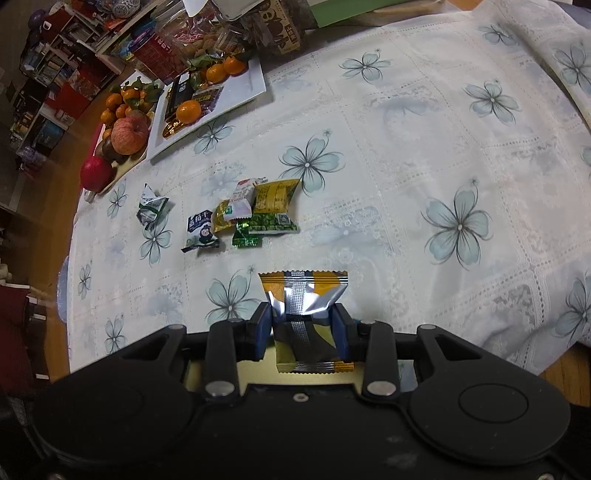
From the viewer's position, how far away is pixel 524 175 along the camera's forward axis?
217 mm

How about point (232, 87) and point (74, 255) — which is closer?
point (232, 87)

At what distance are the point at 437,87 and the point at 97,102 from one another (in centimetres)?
281.9

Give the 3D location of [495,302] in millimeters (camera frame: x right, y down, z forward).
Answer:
(174, 54, 200)

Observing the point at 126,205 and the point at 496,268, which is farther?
the point at 126,205

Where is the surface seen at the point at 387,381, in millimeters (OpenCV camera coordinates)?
(21, 34, 59)

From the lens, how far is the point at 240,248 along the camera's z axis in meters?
0.315

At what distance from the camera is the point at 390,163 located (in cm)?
27.9

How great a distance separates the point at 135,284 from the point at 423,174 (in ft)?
1.389

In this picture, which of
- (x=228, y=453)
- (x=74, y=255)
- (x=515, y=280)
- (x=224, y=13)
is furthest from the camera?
(x=74, y=255)

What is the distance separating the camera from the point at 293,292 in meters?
0.144

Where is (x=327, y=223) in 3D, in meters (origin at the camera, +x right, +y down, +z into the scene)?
(0.025, -0.021, 0.286)

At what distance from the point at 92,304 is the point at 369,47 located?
26.38 inches

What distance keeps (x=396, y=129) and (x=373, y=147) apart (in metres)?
0.038

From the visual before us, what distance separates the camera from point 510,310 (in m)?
0.190

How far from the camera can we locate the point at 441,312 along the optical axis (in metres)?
0.213

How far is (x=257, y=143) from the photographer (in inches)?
14.05

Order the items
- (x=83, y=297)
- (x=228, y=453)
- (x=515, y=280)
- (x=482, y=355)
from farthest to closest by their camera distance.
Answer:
(x=83, y=297)
(x=515, y=280)
(x=482, y=355)
(x=228, y=453)

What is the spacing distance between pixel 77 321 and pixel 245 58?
61.9cm

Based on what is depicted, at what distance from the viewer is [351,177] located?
29.1 centimetres

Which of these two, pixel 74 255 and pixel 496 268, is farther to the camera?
pixel 74 255

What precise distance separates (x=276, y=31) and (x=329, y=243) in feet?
1.136

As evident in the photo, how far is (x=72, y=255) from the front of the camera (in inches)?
19.51
